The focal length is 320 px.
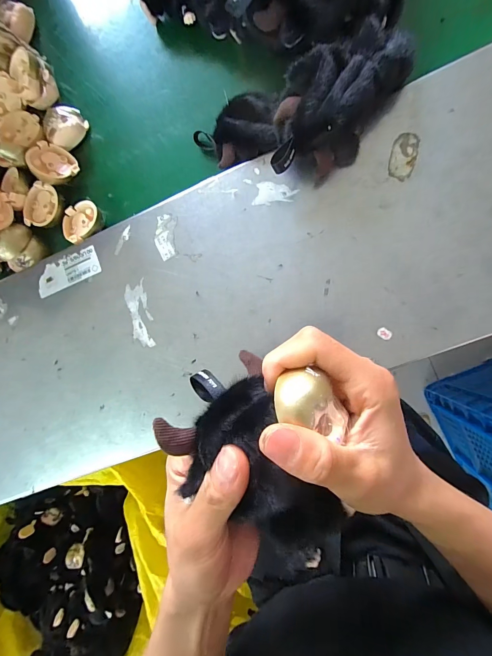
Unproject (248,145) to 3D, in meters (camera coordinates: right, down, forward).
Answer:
(0.003, -0.182, 0.316)

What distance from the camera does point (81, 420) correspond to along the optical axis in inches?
13.61

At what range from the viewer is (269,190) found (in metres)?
0.31

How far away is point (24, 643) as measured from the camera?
59.6 centimetres

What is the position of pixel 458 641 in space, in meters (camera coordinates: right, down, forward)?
(0.156, 0.229, 0.232)

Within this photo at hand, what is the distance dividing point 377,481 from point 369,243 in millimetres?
213

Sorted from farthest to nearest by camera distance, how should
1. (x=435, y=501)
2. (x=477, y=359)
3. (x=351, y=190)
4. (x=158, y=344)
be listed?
(x=477, y=359) → (x=158, y=344) → (x=351, y=190) → (x=435, y=501)

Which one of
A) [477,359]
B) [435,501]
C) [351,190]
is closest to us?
[435,501]

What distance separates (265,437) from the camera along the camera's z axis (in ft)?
0.48

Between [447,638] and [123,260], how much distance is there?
427 mm

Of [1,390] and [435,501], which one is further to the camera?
[1,390]

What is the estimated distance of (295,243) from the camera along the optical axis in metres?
0.31

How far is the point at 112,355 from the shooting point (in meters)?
0.34

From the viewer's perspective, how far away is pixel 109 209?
1.219 ft

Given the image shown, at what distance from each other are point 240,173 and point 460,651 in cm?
42.7

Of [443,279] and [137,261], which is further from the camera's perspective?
[137,261]

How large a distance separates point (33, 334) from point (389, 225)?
0.39 m

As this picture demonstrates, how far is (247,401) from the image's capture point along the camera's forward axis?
174mm

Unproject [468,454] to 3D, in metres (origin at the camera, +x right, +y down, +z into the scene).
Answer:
(0.565, 0.320, 0.806)

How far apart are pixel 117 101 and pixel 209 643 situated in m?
0.53

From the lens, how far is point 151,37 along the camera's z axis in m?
0.37

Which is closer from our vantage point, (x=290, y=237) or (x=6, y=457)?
(x=290, y=237)

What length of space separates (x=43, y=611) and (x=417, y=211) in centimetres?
92.0
